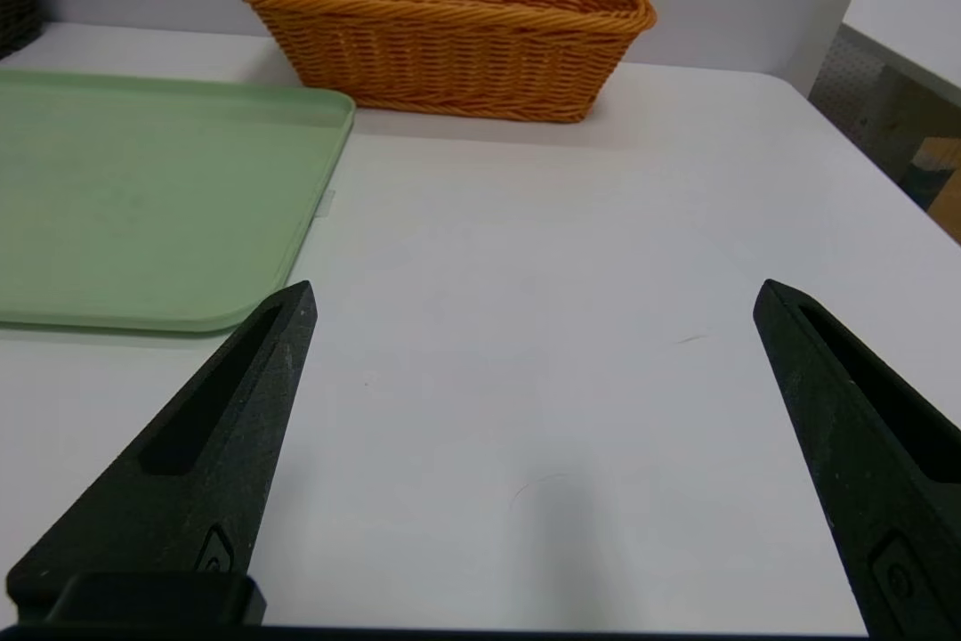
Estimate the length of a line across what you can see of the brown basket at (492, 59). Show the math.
True size ≈ 23.9 cm
Edges: (290, 60), (618, 60)
Apparent size = 618 - 290 = 328 px
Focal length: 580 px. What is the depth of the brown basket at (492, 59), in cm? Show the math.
Depth = focal length · true size / apparent size = 580 · 23.9 / 328 = 42.3 cm
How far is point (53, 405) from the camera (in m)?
0.226
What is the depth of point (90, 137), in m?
0.385
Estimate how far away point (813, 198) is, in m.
0.393
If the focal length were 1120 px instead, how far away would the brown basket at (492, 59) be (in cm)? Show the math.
Depth = focal length · true size / apparent size = 1120 · 23.9 / 328 = 81.6 cm
